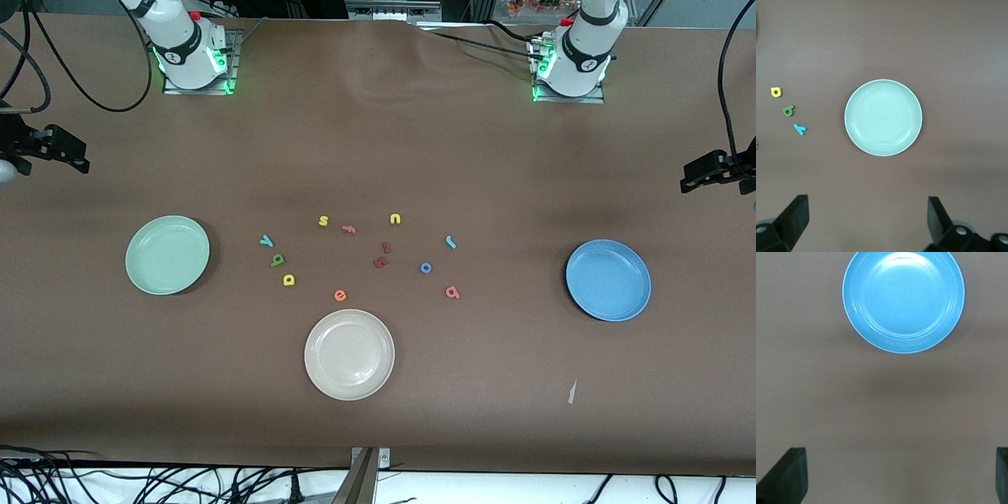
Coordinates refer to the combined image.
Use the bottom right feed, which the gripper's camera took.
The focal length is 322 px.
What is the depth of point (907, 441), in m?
0.60
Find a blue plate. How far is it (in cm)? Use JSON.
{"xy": [904, 293], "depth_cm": 53.7}
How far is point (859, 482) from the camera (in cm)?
61.8
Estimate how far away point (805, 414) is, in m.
0.59
